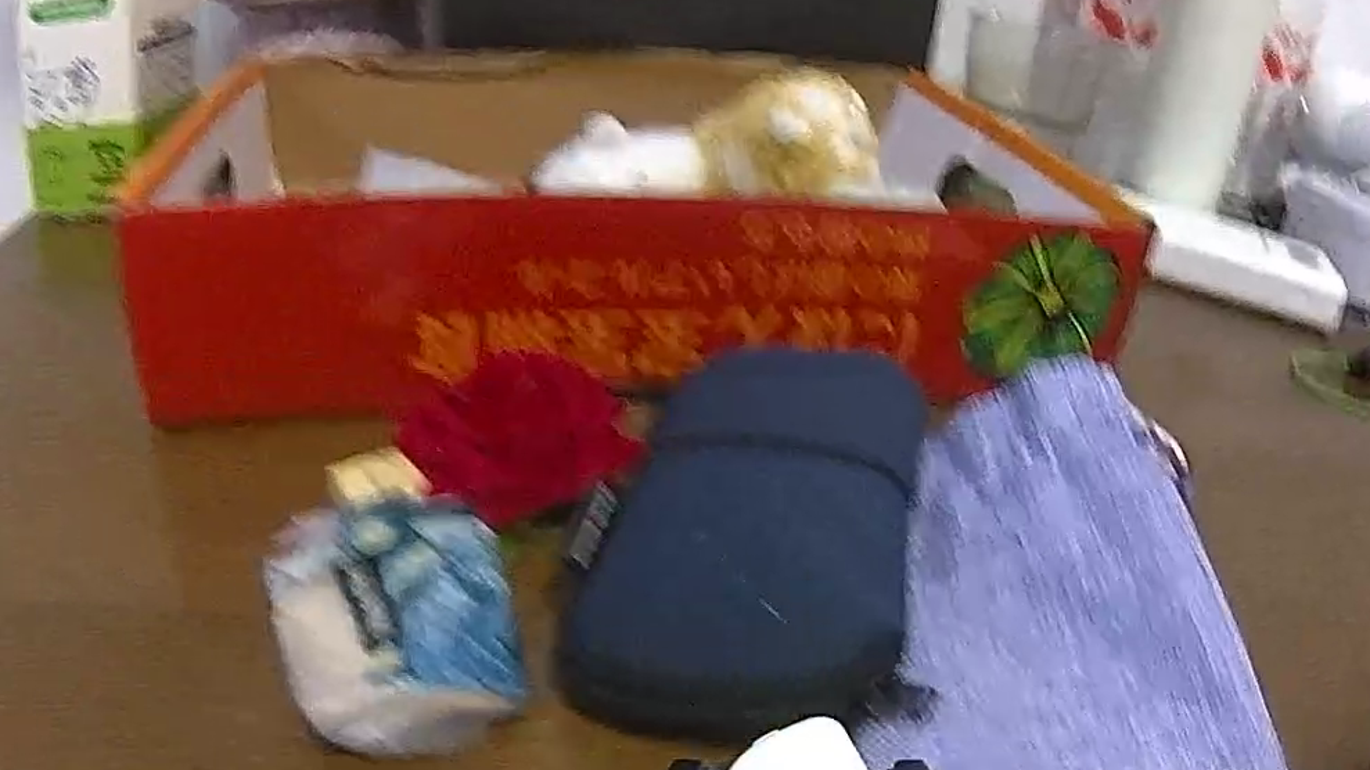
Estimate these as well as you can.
Would pushing the navy zip pouch away from the red rose at column 522, row 435 send it rightward in this image?
=> yes
Because of the purple cloth bag at column 1070, row 604, which side of the frame is the safe lane, right or left?
=> left
Someone faces the lens and wants the navy zip pouch. Starting from the red rose at column 522, row 435, which way should they reach, their right or left?
=> left
